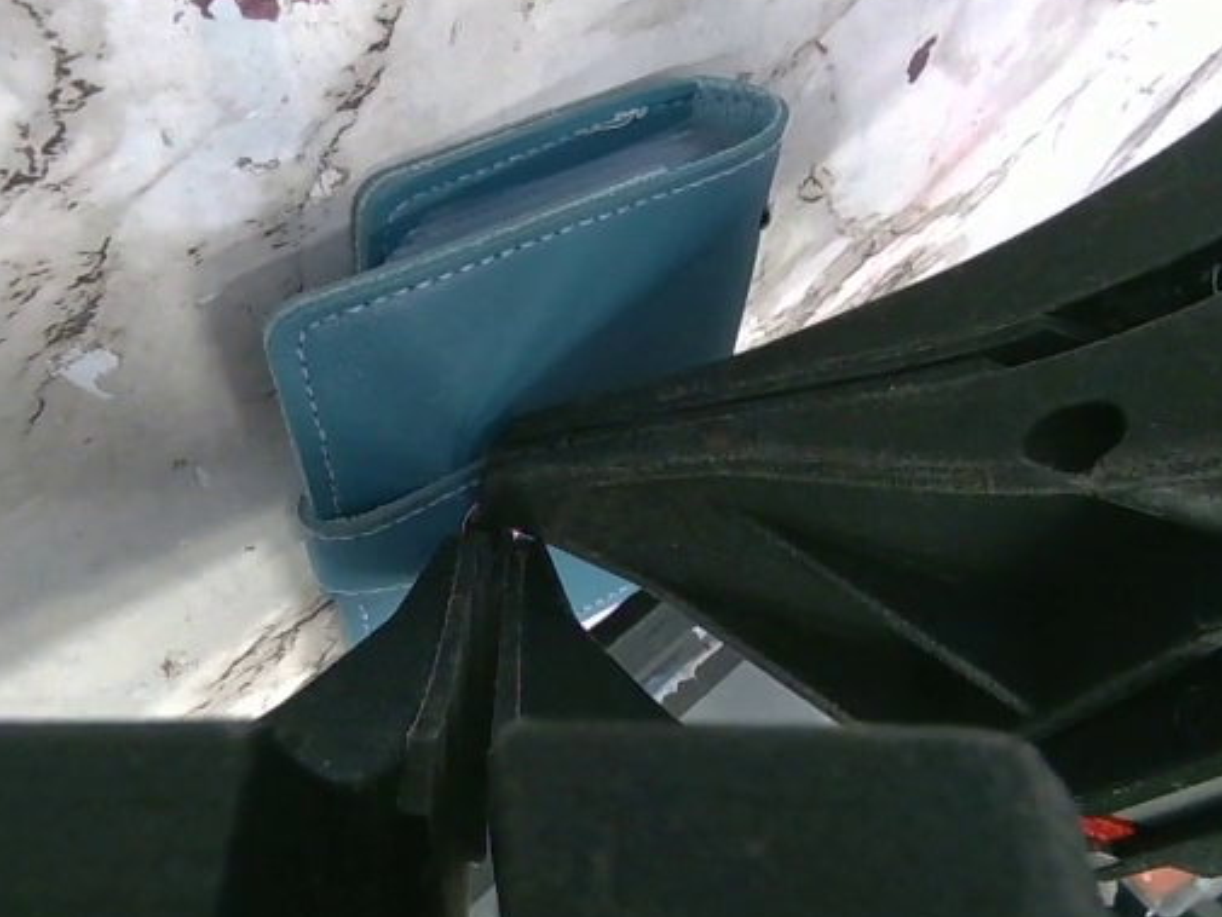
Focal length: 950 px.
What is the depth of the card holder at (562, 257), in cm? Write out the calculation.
Real size ≈ 8.6 cm
Edges: (299, 459), (769, 94)
Size in the image = √((769 − 299)² + (459 − 94)²) = 595 px
Distance from the camera = focal length × real size / size in the image = 950 × 8.6 / 595 = 13.7 cm
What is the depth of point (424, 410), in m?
0.131
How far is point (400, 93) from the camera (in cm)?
11.3
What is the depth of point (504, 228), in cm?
11.8
